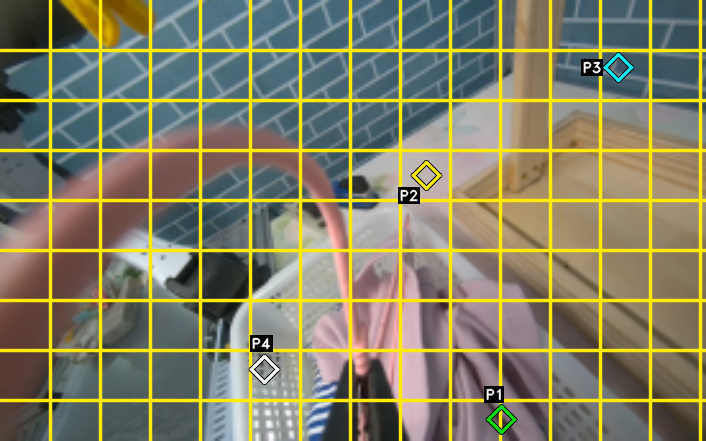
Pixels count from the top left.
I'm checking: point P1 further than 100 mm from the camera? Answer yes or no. yes
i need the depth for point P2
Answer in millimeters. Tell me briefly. Roughly 509 mm from the viewpoint.
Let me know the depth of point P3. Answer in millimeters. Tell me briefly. That's 464 mm.
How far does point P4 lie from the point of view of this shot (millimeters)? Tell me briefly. 290 mm, roughly.
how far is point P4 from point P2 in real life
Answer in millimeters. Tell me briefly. Roughly 419 mm in a straight line.
